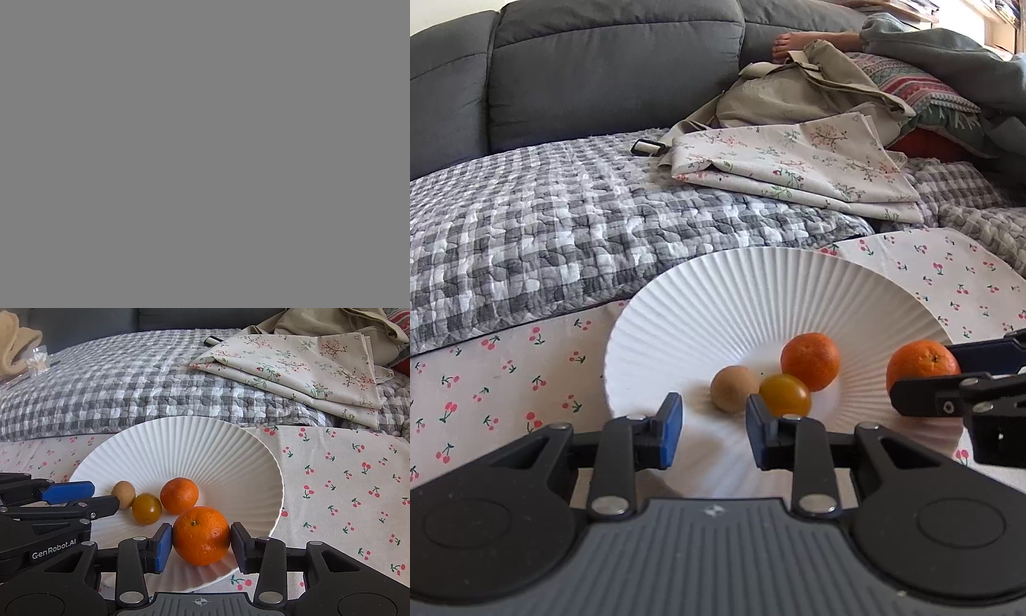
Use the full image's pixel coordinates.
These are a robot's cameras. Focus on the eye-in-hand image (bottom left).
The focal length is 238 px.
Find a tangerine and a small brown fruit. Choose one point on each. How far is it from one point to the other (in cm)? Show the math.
Tangerine: at (180, 495), depth: about 21.3 cm
Small brown fruit: at (123, 494), depth: about 21.7 cm
Offset across the image: about 5.4 cm
Depth offset = 21.7 - 21.3 = 0.4 cm
Straight-line distance = sqrt(offset across the image^2 + depth offset^2) = sqrt(5.4^2 + 0.4^2) = 5.4 cm
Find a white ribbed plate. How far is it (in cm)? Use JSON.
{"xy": [201, 448], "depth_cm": 27.0}
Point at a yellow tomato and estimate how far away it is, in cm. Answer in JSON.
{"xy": [147, 508], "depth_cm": 21.3}
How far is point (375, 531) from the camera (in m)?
0.18
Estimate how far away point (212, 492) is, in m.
0.24
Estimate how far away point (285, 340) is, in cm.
41.4
